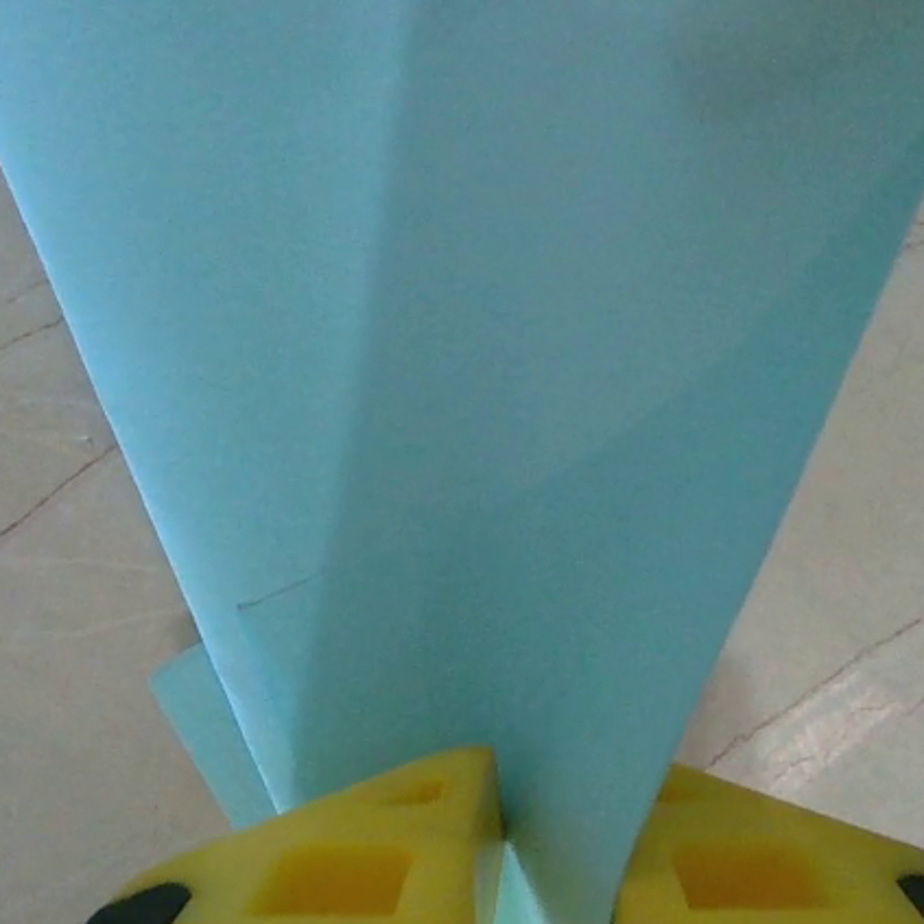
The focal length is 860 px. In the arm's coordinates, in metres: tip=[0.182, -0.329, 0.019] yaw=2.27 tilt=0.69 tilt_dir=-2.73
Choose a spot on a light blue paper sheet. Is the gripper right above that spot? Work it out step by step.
Light blue paper sheet: at (468, 271)
Where the gripper would land: (538, 794)
Gap right in the picture ≈ -0.010 m
Gap up in the picture ≈ 0.057 m
Picture right, in the arm's axes = (cos(yaw), sin(yaw)) = (cos(2.27), sin(2.27)) = (-0.644, 0.765)
Picture up, in the arm's axes = (-sin(yaw), cos(yaw)) = (-0.765, -0.644)
Move = gap right · picture right + gap up · picture up = -0.010 · (-0.644, 0.765) + 0.057 · (-0.765, -0.644) = (-0.037, -0.044) m
Goal = tip + move = (0.182, -0.329) + (-0.037, -0.044) = (0.145, -0.373) m
Distance to move = √((-0.037)² + (-0.044)²) = 0.057 m
Lined up (within 0.02 m)? 0.057 ≥ 0.02, so no
